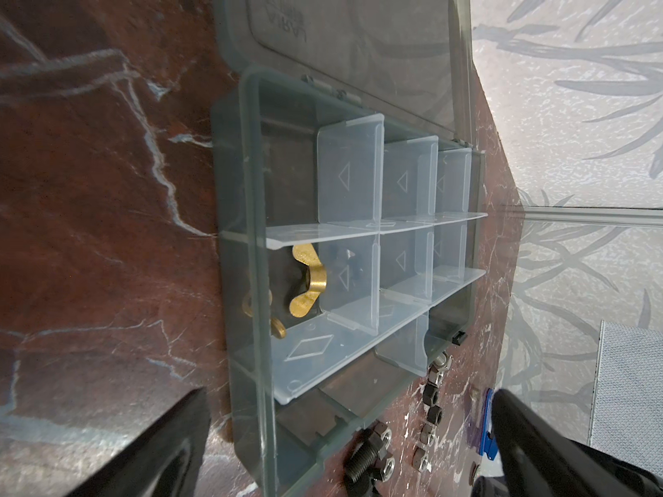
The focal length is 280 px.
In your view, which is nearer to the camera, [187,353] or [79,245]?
[79,245]

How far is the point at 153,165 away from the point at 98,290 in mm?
55

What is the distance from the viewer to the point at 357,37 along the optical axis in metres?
0.213

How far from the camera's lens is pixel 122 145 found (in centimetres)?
12.5

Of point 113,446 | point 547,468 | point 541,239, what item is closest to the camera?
point 547,468

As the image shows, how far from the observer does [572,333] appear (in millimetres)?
683

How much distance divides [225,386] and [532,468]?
0.155 metres

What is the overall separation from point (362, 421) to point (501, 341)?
28.90 inches

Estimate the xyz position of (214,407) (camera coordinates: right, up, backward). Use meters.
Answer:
(-0.067, -0.086, -0.167)

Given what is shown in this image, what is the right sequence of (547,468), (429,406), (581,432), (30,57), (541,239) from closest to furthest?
(547,468) < (30,57) < (429,406) < (581,432) < (541,239)

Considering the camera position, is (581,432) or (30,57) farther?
(581,432)

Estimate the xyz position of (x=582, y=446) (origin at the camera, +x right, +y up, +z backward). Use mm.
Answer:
(189, -139, -194)

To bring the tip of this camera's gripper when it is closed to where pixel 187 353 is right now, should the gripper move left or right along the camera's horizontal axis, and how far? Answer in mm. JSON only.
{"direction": "left", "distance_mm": 82}

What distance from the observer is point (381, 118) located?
15.4 cm

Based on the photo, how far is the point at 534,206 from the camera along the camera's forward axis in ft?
2.595

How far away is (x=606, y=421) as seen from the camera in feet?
1.942

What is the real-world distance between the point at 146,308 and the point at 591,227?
983 millimetres

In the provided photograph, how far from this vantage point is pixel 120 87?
123mm

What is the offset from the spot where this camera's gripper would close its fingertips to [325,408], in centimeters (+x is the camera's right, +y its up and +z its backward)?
(-1.0, -5.8, -10.9)

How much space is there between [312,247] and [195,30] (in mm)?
123

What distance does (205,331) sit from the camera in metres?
0.159

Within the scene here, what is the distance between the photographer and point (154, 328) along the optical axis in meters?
0.142

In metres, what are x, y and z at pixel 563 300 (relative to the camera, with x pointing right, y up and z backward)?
(0.635, -0.133, -0.712)

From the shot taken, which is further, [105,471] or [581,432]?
[581,432]

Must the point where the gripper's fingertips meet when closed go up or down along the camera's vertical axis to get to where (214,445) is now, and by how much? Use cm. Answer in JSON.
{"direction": "down", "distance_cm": 5.7}

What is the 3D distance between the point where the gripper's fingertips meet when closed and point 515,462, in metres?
0.051

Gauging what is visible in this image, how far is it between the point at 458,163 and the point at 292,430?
0.254m
